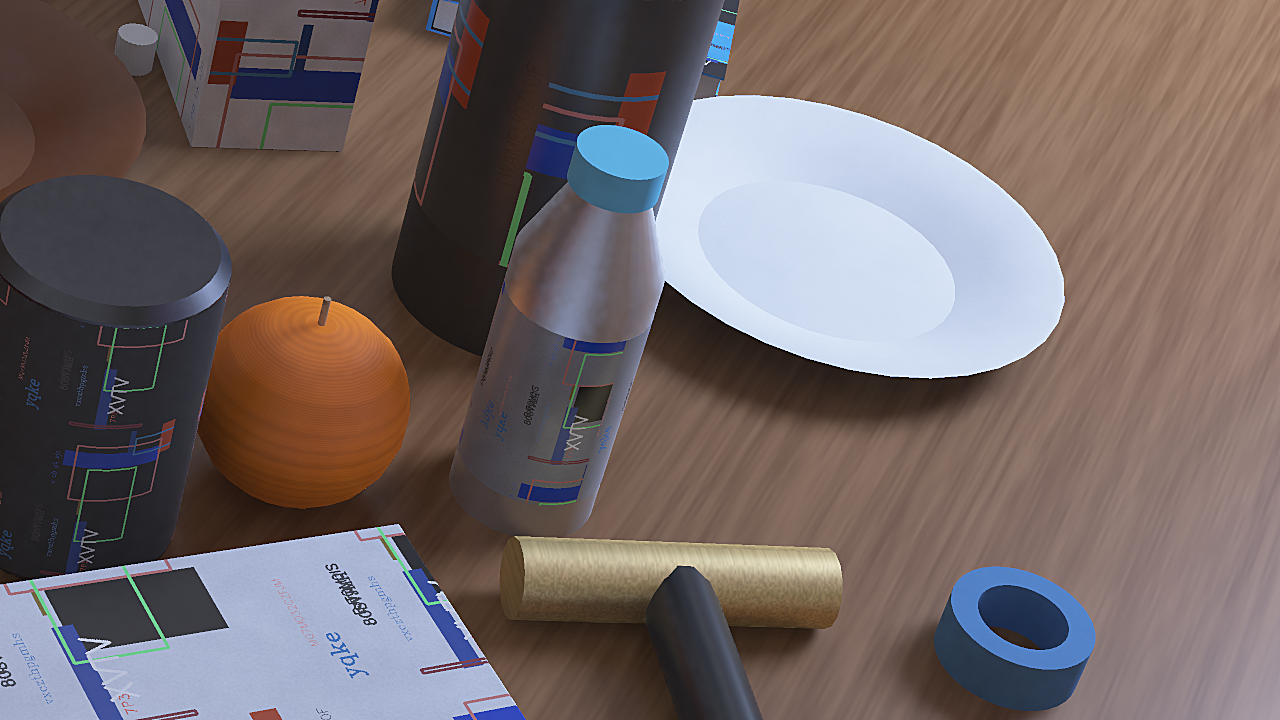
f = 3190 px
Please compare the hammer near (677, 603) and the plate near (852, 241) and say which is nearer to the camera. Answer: the hammer
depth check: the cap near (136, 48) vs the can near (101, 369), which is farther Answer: the cap
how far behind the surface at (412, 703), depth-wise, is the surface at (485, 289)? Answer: 8.7 inches
